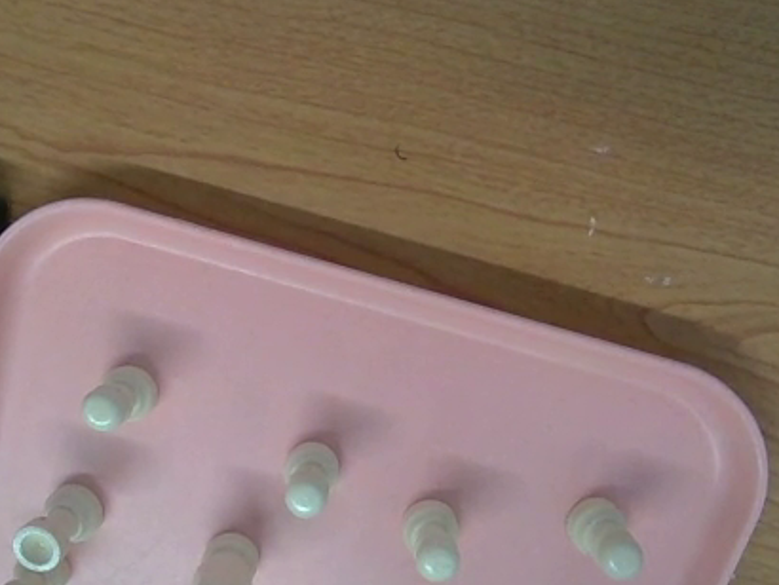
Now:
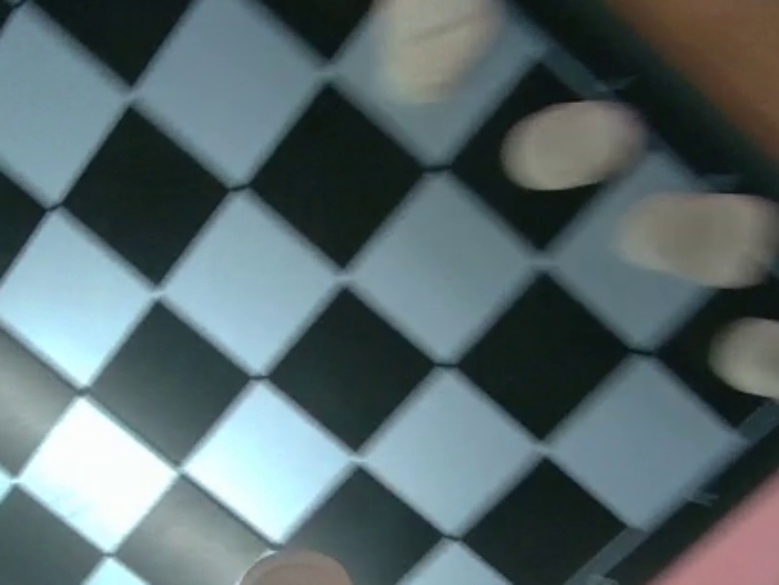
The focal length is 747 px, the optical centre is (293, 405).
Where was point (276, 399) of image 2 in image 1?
out of view
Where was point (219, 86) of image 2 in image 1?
out of view
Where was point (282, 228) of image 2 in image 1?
out of view
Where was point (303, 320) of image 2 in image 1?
out of view
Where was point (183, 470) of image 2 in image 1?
out of view
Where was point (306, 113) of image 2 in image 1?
out of view
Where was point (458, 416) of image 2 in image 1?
out of view
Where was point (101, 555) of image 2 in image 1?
out of view
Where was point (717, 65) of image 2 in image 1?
out of view
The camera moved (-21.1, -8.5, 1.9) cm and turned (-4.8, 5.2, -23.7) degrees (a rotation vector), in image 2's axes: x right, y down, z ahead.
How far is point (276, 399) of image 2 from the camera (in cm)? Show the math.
In image 1: out of view, so can't triangulate
Estimated depth ≈ 18.2 cm
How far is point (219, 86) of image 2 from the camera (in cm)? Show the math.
In image 1: out of view, so can't triangulate
Estimated depth ≈ 16.4 cm
